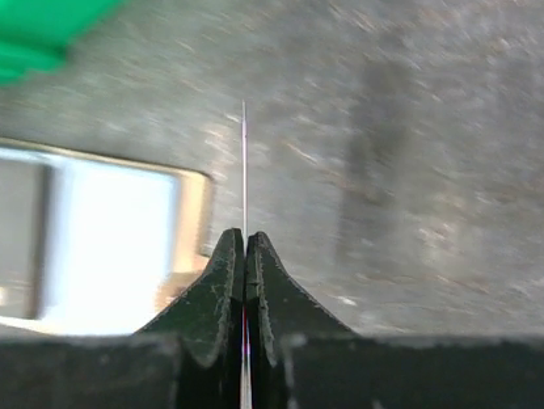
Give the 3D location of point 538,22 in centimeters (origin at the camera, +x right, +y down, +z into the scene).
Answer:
(11.2, -7.6, 21.5)

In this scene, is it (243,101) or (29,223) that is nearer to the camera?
(243,101)

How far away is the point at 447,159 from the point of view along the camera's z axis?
230mm

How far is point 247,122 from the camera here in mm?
247

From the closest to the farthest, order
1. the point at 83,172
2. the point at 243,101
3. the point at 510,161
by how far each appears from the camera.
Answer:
the point at 510,161 → the point at 243,101 → the point at 83,172

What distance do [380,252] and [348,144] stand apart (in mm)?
52

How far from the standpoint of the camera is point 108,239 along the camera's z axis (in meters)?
0.271

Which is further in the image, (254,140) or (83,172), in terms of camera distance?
(83,172)

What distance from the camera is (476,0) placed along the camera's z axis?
219 mm

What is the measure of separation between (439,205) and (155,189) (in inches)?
5.44

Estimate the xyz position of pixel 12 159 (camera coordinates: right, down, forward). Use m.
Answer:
(-0.142, -0.025, 0.273)

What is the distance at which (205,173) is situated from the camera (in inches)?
10.03

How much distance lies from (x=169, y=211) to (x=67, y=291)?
0.077m

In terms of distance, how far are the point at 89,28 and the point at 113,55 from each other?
2.0cm

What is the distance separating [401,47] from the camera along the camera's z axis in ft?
0.747

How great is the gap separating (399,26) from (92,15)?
0.150 metres

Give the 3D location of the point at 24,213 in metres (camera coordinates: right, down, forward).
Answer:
(-0.136, 0.005, 0.277)

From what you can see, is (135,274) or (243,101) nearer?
(243,101)

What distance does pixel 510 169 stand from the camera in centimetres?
22.5

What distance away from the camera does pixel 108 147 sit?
26.5cm

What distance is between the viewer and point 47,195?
0.276 metres

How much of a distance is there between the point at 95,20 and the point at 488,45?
0.623 feet

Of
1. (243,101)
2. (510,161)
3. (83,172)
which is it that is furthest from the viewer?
(83,172)
